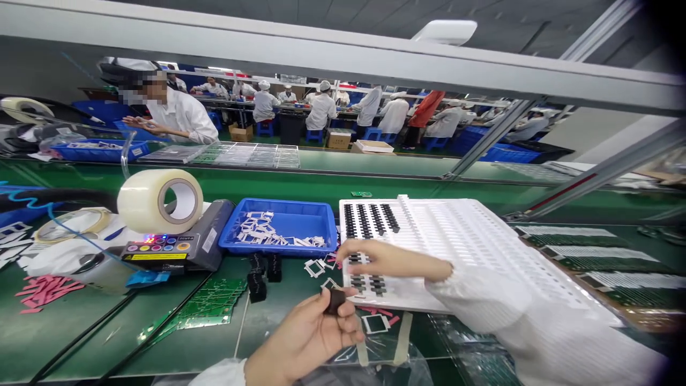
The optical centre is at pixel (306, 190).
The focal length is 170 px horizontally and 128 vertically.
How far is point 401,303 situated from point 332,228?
0.672ft

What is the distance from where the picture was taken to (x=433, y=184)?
3.063 feet

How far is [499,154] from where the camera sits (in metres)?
2.463

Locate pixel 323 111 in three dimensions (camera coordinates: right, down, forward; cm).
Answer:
(30.4, -188.3, 298.6)

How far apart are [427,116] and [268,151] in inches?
152.35

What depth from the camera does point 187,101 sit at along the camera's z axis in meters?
0.962

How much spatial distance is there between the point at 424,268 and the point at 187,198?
396mm

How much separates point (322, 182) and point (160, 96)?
1.160 m

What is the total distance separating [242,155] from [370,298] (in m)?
0.908

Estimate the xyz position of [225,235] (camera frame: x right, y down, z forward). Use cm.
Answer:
(-17.7, 13.0, 36.5)

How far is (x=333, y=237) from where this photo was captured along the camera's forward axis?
1.266 ft

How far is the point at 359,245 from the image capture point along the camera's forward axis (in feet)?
0.840

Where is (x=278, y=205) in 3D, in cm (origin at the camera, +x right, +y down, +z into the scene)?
(-8.2, 5.9, 49.3)

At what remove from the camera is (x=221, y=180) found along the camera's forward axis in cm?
135.0

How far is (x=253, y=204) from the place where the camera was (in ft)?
1.617

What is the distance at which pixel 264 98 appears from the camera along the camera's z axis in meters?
2.864

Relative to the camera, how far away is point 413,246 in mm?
372
